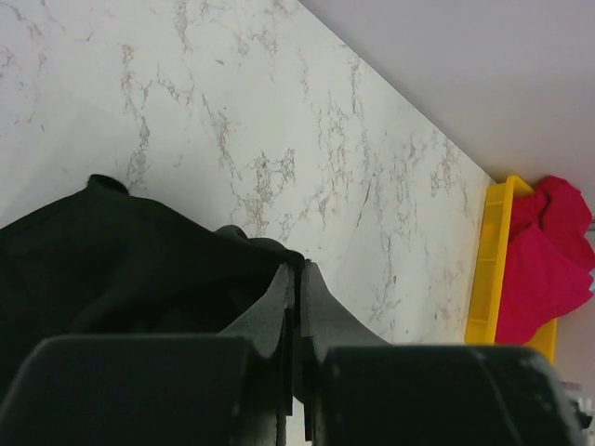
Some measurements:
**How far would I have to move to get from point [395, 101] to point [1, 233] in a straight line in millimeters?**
598 mm

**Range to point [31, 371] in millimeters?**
33 mm

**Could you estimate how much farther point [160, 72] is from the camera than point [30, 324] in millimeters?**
73 mm

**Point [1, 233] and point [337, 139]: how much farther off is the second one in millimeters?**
225 mm

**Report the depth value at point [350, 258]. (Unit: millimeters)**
573 mm

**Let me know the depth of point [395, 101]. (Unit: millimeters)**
655 mm

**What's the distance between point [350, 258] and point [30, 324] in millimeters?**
411 mm

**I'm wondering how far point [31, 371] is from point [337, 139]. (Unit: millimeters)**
568 mm

